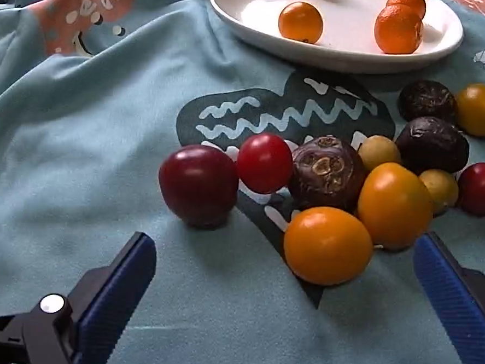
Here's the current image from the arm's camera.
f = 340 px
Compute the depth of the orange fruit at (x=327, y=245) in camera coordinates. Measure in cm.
About 13.3 centimeters.
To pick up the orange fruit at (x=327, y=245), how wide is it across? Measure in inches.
1.6 inches, roughly.
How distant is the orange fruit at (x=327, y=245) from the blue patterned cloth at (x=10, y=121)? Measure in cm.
I'd say 23.5 centimeters.
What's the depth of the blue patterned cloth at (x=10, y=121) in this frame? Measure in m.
The depth is 0.189 meters.
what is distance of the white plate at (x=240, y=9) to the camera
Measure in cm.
32.4 centimeters from the camera.
